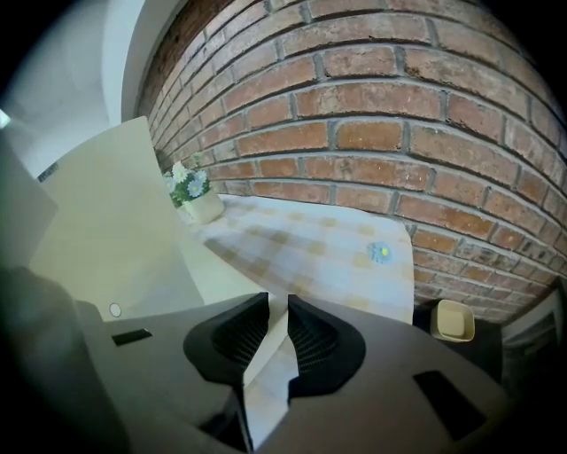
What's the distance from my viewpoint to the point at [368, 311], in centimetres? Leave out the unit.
12.8
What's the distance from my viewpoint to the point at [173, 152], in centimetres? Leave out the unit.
51.9
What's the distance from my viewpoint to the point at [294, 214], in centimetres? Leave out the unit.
30.0
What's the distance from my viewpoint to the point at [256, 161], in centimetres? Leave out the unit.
31.8
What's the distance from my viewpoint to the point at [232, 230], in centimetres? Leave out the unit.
30.4
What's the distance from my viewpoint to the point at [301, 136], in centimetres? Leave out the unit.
22.6
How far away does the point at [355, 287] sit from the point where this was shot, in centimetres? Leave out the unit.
15.1
